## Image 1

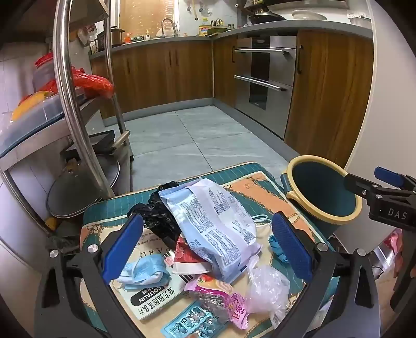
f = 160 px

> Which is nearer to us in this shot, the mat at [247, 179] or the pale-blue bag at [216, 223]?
the pale-blue bag
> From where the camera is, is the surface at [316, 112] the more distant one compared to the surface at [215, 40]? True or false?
false
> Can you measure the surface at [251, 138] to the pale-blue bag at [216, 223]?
0.946 metres
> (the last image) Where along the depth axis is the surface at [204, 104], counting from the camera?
1.651 metres
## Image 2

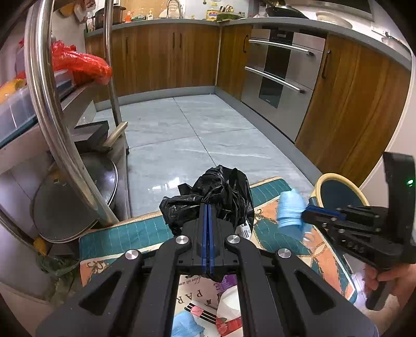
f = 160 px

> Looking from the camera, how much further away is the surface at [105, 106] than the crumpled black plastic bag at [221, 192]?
1.065 metres
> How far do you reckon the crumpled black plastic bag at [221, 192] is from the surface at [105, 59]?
0.694 metres
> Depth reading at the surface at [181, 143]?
0.875 metres
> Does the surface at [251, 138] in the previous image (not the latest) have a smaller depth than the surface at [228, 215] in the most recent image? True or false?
false
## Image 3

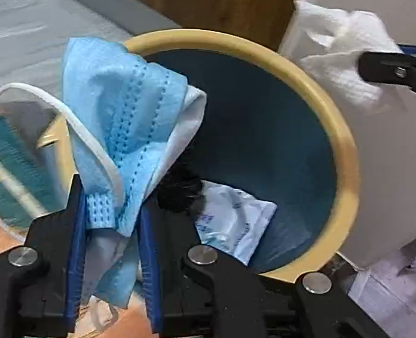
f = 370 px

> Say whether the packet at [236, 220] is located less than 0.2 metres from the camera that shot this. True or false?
false
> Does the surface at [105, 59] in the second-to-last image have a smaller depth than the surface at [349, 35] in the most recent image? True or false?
false
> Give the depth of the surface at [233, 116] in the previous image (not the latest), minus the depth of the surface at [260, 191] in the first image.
0.811 metres
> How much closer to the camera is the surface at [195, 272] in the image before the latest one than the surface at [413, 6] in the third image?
0.217 metres
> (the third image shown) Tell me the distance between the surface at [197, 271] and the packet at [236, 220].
0.370 metres
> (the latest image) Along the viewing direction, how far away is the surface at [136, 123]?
0.103 metres
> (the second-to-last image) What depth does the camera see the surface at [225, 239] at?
0.082 metres
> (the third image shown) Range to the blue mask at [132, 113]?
0.101 metres
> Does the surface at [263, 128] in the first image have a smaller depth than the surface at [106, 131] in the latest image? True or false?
false
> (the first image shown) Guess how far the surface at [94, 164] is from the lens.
0.297 metres
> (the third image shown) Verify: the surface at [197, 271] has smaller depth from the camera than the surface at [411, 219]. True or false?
true
